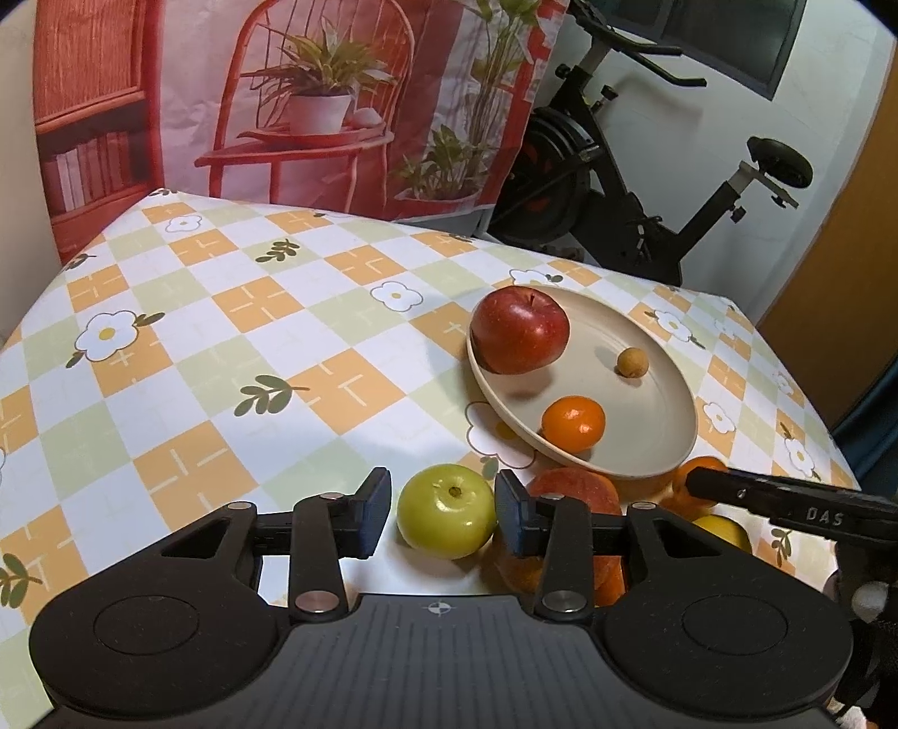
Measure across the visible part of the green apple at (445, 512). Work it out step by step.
Actual span: about 4.6 cm
Opposite edges: (440, 463), (450, 560)
Span in pixels = sqrt((450 - 440)^2 + (560 - 463)^2) = 98 px
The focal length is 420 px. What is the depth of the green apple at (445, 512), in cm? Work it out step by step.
Depth = focal length * actual span / span in pixels = 420 * 4.6 / 98 = 19.7 cm
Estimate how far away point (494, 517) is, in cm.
18.7
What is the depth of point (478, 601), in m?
0.06
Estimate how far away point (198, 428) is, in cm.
21.8
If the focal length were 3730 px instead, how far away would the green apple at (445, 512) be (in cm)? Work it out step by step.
Depth = focal length * actual span / span in pixels = 3730 * 4.6 / 98 = 175.1 cm
